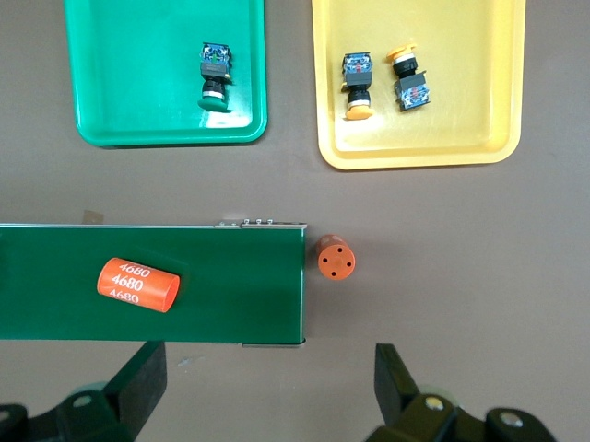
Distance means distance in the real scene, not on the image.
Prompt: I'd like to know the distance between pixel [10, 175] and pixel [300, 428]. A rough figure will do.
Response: 57 centimetres

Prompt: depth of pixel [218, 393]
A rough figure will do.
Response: 54 centimetres

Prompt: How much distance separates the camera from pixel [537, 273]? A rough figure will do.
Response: 52 centimetres

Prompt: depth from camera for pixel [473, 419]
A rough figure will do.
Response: 11 centimetres

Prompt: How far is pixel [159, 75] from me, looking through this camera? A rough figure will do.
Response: 48 centimetres

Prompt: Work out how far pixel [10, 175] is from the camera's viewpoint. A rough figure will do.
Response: 50 centimetres

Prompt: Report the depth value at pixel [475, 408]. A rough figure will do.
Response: 55 centimetres

